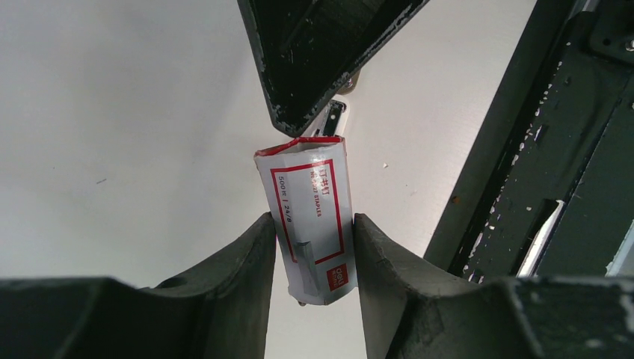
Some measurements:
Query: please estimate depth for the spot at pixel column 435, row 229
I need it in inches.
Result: about 12.7 inches
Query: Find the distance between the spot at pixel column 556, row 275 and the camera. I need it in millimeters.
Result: about 308 millimeters
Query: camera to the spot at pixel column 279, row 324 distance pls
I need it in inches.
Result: about 13.5 inches
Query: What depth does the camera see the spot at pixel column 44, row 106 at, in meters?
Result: about 0.353 meters
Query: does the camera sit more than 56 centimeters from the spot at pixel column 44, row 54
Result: no
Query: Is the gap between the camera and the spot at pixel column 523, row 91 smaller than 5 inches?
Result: no
